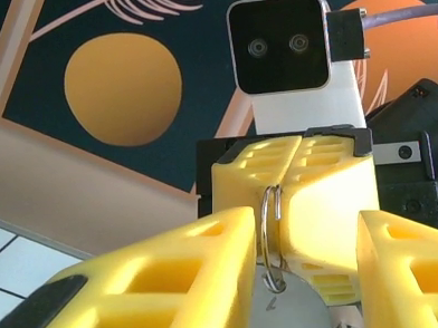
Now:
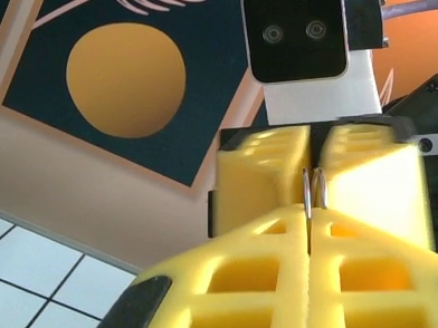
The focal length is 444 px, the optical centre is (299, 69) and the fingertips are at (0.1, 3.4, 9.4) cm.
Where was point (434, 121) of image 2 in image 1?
[415, 126]
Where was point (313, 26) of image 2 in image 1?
[296, 39]
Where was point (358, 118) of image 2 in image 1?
[327, 130]
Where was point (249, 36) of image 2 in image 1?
[235, 50]
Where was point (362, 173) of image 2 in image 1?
[320, 186]
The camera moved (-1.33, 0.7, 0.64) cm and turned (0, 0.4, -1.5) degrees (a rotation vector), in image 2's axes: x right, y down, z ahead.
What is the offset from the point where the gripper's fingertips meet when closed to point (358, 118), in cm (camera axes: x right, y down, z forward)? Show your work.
Same point in image 1: (327, 130)
Lens distortion: small
Corrected for the turn = (327, 130) rotated by (0, -0.4, 1.5) degrees = (322, 131)
Parallax in x = 322 - 358 = -36 px
Pixels from centre = 322 - 299 = 23 px
Depth = (focal length · move right - pixels from centre · move ahead) / parallax = (444 · (-1.33) - 23 · 0.64) / (-36) = (-590.52 - 14.72) / (-36) = -605.24 / (-36) = 16.8 cm
Right of the camera = (x - centre x) · depth / focal length = (358 - 299) · 16.8 / 444 = 2.2 cm
Down from the camera = (y - centre y) · depth / focal length = (118 - 69) · 16.8 / 444 = 1.9 cm
From the fingertips = (right, down, depth) - fingertips = (2.2, 1.9, 16.8) - (0.1, 3.4, 9.4) = (2.1, -1.5, 7.4) cm
Would closing now pinch that exact spot? no
